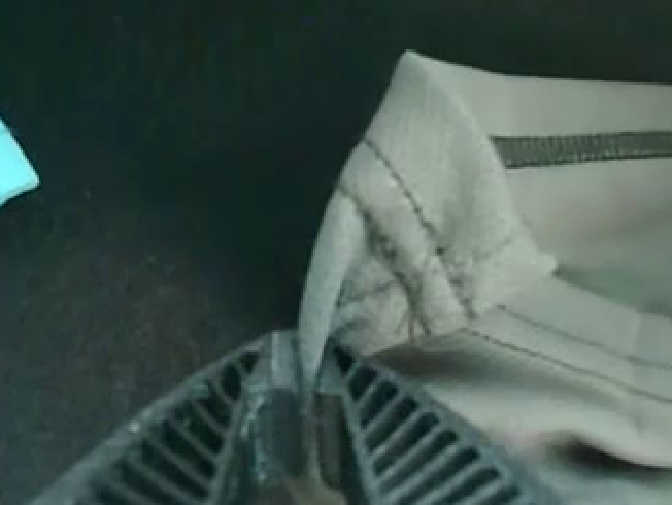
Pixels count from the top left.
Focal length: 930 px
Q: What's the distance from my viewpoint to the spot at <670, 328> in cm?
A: 18.7
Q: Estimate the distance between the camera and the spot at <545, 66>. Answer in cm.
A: 20.4
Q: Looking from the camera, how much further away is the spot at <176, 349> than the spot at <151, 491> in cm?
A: 9.6
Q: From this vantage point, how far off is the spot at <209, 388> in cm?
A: 12.4
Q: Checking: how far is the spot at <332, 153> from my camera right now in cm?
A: 20.1
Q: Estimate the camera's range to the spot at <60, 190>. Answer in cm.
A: 20.1
